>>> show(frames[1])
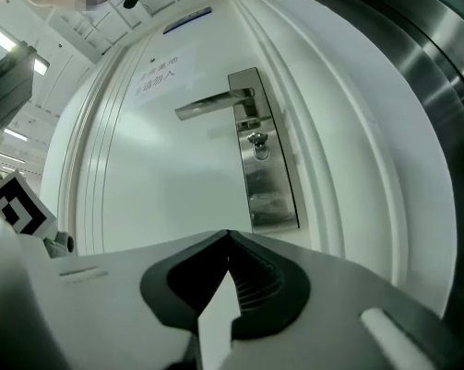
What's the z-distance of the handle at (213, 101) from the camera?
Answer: ~0.187 metres
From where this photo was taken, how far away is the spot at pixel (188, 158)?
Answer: ~0.266 metres
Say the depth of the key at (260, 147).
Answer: ~0.211 metres
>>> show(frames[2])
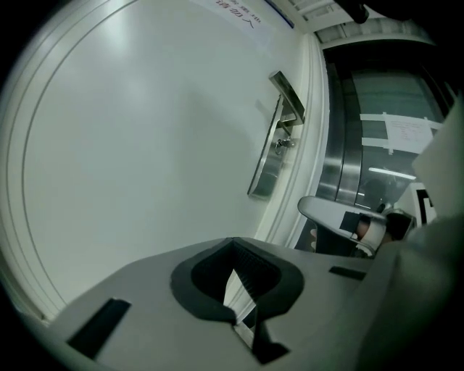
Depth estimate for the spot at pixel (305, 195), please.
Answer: ~0.292 metres
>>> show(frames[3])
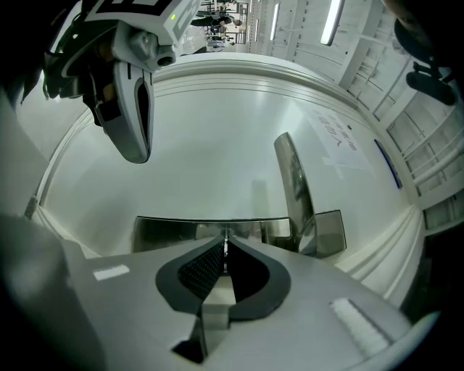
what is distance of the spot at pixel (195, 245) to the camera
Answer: ~0.084 metres
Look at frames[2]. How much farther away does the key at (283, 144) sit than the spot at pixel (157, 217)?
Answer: ~0.100 metres
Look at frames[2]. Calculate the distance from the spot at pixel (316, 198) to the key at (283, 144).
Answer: ~0.178 metres
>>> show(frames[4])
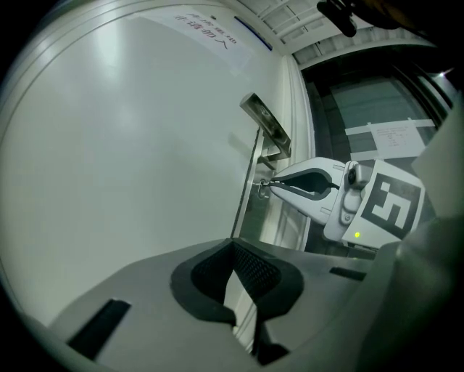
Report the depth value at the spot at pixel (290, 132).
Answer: ~0.268 metres
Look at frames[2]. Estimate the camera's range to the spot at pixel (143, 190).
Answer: ~0.126 metres
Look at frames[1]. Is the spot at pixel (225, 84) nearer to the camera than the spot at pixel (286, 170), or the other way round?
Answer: the spot at pixel (286, 170)
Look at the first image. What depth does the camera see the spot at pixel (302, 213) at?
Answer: ~0.186 metres
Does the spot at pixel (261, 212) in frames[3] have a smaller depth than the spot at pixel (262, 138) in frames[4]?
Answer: yes
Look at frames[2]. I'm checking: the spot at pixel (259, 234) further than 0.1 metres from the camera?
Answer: yes
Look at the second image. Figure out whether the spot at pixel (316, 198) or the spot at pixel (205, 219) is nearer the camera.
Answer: the spot at pixel (316, 198)
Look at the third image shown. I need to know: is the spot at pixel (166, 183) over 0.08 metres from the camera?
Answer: yes
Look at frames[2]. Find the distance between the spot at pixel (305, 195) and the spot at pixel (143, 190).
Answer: ~0.378 metres
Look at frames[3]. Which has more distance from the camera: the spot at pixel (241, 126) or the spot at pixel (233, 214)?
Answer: the spot at pixel (241, 126)
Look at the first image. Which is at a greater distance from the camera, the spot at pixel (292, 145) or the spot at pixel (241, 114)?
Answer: the spot at pixel (241, 114)
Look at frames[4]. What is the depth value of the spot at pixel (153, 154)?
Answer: ~0.111 metres
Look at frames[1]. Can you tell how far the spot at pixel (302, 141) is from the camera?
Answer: ~0.177 metres
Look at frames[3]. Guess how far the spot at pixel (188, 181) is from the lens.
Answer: ~0.159 metres
